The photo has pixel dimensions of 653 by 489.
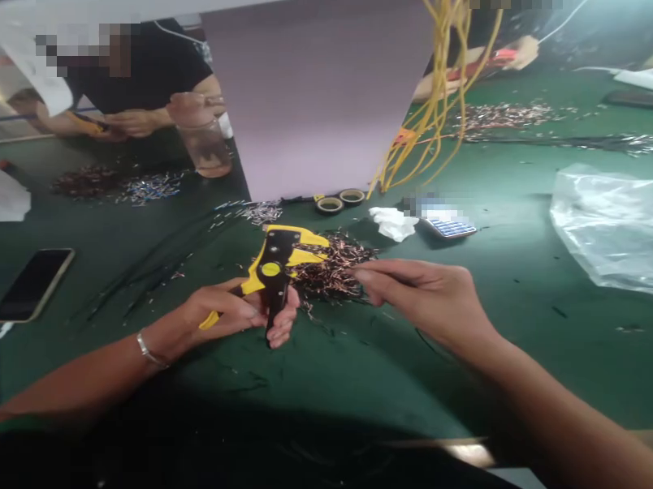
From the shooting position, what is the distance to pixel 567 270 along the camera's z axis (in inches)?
17.80

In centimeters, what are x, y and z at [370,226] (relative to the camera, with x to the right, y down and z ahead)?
(6.7, -3.9, 47.0)

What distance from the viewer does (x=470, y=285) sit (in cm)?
23.6

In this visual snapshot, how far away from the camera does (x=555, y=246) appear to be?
0.481m

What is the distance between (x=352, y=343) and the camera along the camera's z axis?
342mm

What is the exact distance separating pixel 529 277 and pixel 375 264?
0.960 feet

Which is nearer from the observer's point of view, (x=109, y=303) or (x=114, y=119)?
(x=109, y=303)

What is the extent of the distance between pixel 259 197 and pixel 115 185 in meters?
0.353

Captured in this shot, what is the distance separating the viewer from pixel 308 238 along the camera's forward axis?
0.265 metres

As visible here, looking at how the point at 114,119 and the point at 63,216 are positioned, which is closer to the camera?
the point at 63,216

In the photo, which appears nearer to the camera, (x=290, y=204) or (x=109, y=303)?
(x=109, y=303)

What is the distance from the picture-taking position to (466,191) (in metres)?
0.550

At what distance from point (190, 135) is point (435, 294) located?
50.7 centimetres

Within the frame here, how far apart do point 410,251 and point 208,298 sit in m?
0.320

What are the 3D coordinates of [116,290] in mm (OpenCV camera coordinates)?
(-333, 98, 342)

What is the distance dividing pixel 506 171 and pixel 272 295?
1.858 feet

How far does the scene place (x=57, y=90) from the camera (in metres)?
0.152

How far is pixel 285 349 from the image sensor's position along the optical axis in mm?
324

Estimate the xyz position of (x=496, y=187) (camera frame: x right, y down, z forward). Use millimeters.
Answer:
(293, -135, 561)

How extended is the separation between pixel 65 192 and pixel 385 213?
68.8 centimetres

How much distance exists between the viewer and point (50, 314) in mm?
302
